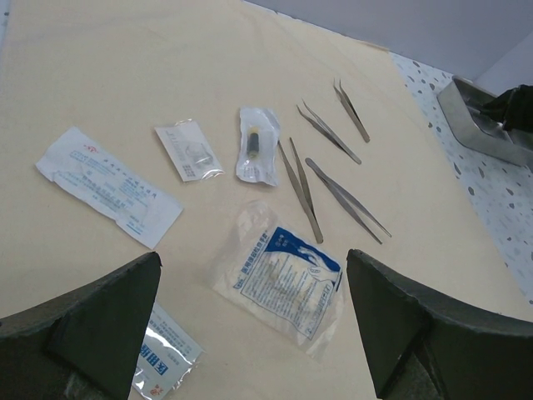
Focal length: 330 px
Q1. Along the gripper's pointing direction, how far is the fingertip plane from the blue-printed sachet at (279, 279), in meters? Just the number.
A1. 0.063

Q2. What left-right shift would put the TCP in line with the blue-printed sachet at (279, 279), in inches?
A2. right 0.6

